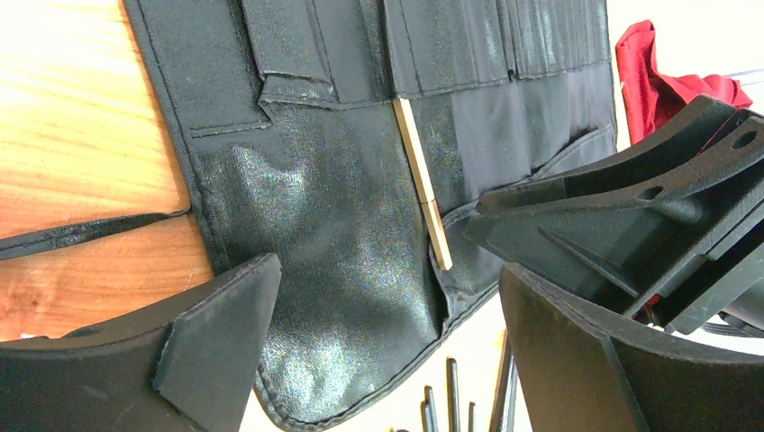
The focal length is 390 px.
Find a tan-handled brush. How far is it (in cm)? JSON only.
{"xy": [406, 125], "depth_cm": 19.7}
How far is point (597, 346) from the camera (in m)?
0.078
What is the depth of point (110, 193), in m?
0.116
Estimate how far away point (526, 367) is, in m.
0.118
